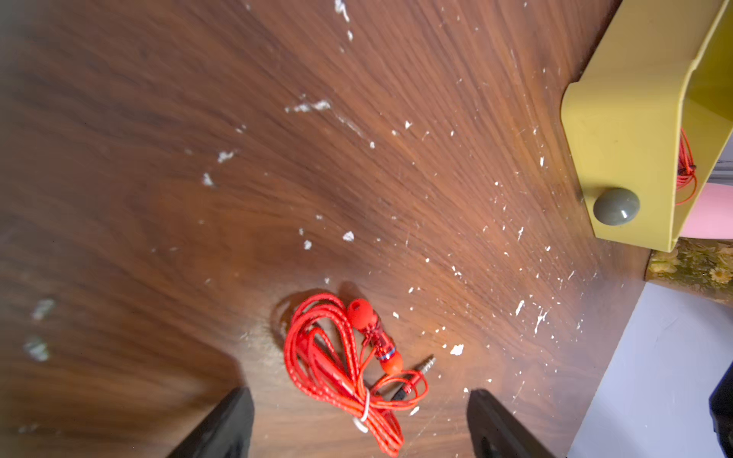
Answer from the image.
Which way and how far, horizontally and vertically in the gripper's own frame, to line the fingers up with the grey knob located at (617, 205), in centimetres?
The sideways and vertical offset from the gripper's axis to the grey knob located at (617, 205) is 20.1 cm right and 2.4 cm up.

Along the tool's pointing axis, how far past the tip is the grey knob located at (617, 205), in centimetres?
13.7 cm or so.

